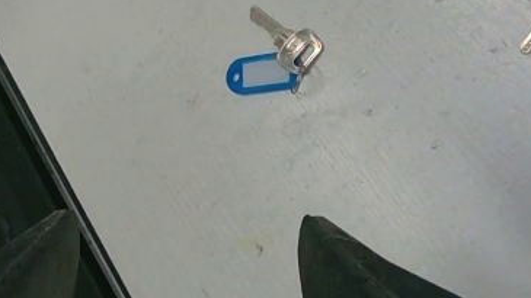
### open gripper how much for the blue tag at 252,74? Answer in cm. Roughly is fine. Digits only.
2

